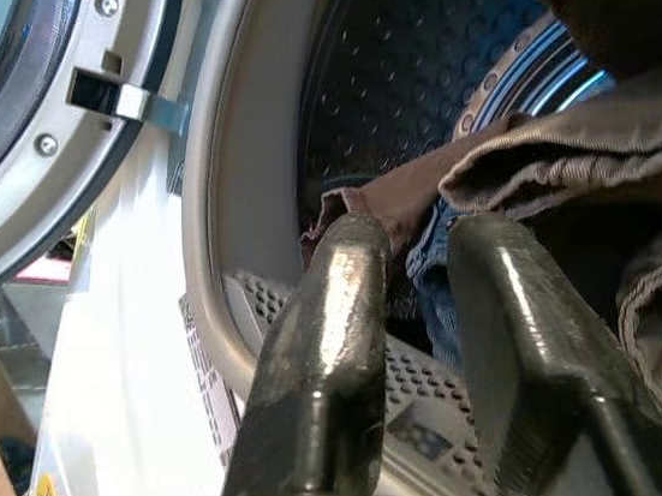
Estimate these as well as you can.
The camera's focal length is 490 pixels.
pixel column 473, row 84 depth estimate: 57.7cm
pixel column 496, row 59 distance to camera: 57.1cm
pixel column 451, row 454 depth from viewpoint: 16.9cm
straight-line distance pixel column 124, row 184 to pixel column 451, row 454: 21.1cm
